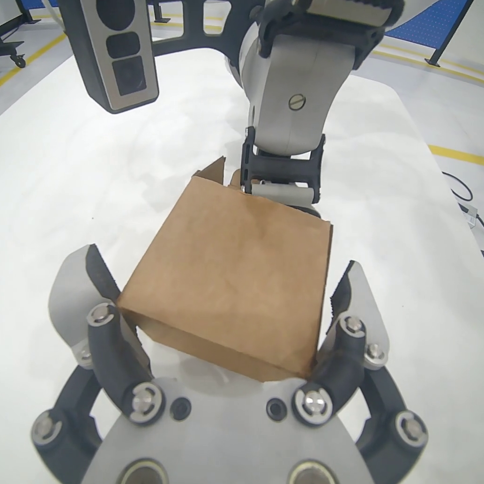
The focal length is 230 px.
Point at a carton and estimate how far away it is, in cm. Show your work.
Pixel: (236, 281)
Edge pixels: (149, 246), (320, 311)
Size in pixels = sqrt((320 - 149)^2 + (311 - 246)^2) = 183 px
Real size ≈ 8.2 cm
Depth = focal length * real size / size in pixels = 230 * 8.2 / 183 = 10.3 cm
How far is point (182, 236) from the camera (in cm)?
10.8
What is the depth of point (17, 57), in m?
1.525
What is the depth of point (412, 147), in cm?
31.6
